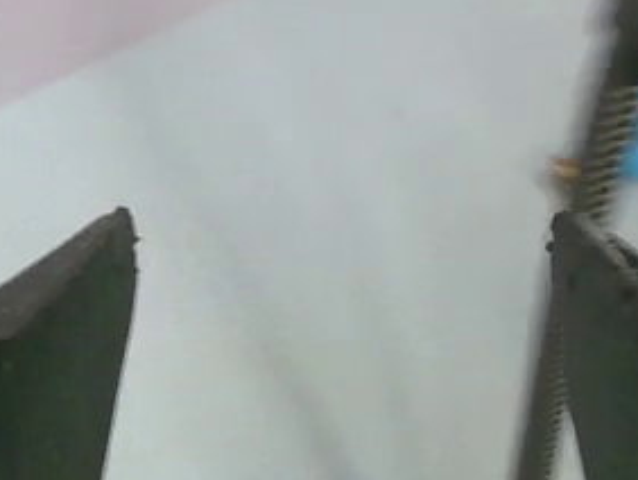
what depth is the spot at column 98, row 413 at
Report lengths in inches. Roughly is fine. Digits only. 5
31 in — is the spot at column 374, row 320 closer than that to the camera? Yep.
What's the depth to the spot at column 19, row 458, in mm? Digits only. 100
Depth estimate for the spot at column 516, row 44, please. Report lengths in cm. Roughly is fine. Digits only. 61
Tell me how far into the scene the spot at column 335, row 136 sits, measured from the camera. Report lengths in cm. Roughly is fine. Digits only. 60
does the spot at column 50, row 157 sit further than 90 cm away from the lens Nope.
